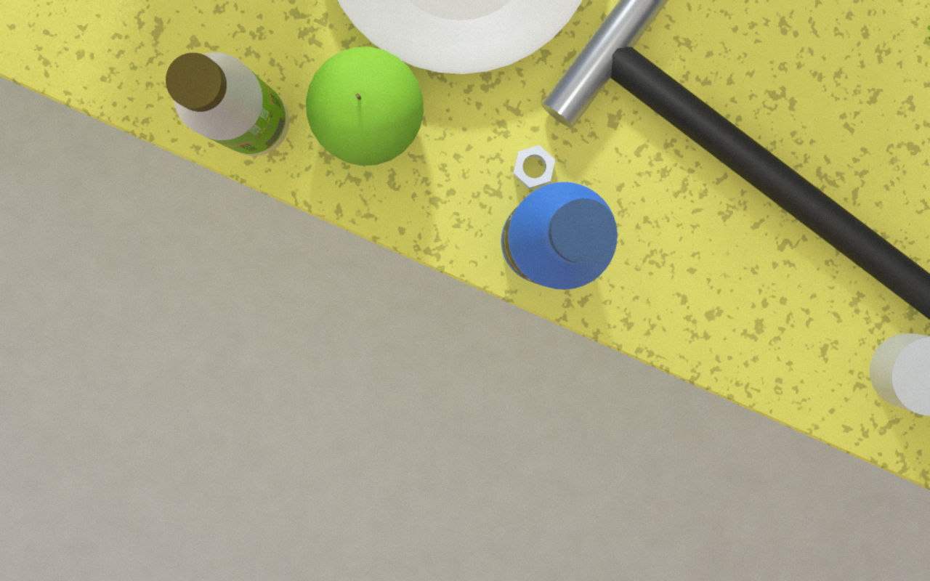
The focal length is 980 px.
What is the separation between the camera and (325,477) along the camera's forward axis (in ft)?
4.36

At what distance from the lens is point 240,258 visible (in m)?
1.32

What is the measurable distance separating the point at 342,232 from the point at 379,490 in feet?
1.16

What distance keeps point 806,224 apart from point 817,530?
2.612 ft

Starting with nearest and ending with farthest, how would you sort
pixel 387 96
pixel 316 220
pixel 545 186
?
pixel 545 186
pixel 387 96
pixel 316 220

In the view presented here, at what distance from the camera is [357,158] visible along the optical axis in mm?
633

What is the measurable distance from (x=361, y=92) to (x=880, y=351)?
0.39 meters

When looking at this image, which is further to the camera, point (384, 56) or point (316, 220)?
point (316, 220)

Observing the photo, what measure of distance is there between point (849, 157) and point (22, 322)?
108.2 cm

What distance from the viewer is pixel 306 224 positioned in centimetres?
131.7

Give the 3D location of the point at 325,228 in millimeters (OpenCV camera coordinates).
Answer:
(-187, -83, 1317)

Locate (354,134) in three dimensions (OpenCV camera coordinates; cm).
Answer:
(-7.0, -9.8, 61.7)

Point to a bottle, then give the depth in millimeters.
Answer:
(560, 236), 453 millimeters

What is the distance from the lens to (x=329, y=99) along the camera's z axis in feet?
2.02

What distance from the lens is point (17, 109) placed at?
1313mm

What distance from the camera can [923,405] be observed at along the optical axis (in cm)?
65.1

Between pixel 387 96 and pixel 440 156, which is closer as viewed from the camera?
pixel 387 96

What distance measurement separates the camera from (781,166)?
65.9 centimetres
